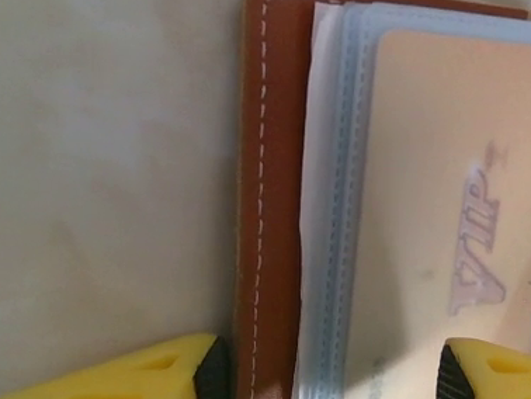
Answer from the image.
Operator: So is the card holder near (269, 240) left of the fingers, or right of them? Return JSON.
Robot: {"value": "left"}
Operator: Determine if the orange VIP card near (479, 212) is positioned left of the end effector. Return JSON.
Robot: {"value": false}
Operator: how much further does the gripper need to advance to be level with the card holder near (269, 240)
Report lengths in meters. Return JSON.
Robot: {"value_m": 0.006}
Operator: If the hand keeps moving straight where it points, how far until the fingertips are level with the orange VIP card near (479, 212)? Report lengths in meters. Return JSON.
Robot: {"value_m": 0.020}
